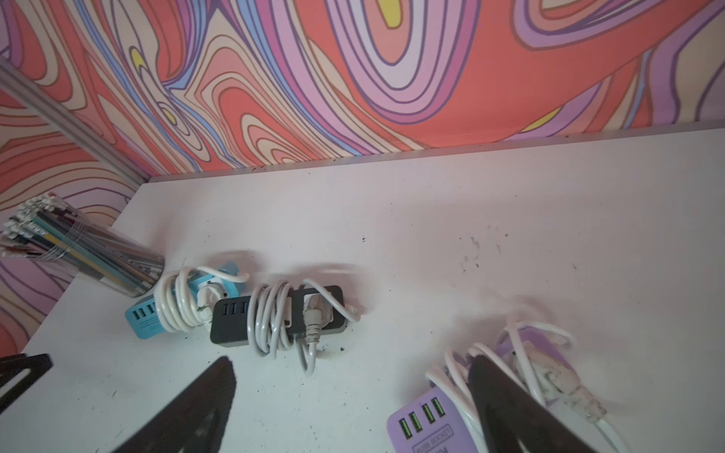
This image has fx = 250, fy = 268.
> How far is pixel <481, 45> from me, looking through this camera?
13.1 inches
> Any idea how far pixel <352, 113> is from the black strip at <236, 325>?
14.1 inches
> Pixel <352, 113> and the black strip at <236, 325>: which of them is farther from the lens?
pixel <352, 113>
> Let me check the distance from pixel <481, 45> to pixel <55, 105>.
33.3 inches
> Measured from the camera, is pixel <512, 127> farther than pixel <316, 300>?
yes
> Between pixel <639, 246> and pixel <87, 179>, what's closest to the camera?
pixel <639, 246>
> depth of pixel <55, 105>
21.8 inches
